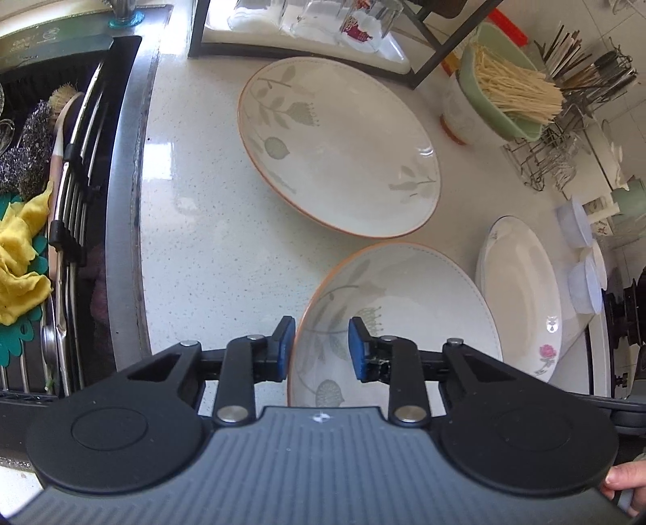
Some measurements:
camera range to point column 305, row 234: 21.8 cm
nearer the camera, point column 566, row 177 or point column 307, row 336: point column 307, row 336
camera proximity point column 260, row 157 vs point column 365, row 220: point column 260, row 157
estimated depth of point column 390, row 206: 25.0 cm
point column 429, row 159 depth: 26.4 cm
